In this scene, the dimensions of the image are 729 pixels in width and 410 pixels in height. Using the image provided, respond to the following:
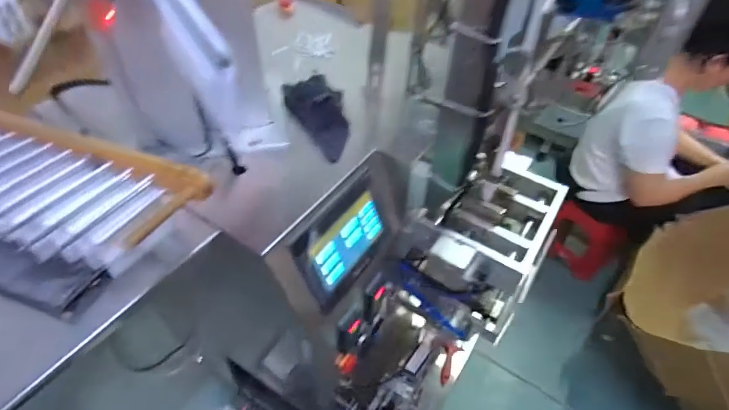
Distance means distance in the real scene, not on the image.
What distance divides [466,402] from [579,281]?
2.249 ft

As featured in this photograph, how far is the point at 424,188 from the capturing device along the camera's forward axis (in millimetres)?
685

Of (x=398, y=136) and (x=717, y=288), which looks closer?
(x=398, y=136)

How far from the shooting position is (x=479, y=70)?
1.736 ft

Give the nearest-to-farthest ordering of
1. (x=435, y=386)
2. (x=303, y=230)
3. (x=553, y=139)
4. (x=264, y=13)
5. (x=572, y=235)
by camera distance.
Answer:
1. (x=303, y=230)
2. (x=264, y=13)
3. (x=435, y=386)
4. (x=572, y=235)
5. (x=553, y=139)

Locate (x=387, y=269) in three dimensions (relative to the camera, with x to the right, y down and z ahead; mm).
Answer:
(50, 141, 919)

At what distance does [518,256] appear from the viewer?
79.0 cm

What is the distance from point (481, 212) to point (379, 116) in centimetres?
28.3

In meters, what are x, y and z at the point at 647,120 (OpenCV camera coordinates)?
(0.835, -0.249, 1.232)

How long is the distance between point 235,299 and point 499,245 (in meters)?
0.985

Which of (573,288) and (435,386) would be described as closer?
(435,386)

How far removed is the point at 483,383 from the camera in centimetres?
138.3

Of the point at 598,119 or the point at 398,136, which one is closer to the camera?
the point at 398,136

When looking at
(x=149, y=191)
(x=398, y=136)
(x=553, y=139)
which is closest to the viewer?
(x=149, y=191)

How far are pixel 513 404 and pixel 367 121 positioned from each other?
1050 millimetres

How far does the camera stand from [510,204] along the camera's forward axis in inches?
34.81

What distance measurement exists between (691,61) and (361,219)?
118.0cm

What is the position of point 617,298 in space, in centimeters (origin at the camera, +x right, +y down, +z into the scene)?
(75.6, 27.9, 124.6)

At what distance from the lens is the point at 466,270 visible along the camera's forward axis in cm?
75.7

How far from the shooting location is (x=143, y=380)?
1.294m

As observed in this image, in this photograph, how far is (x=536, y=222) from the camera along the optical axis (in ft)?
2.816

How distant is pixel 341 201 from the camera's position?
25.18 inches

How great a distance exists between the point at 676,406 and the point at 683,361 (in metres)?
0.186
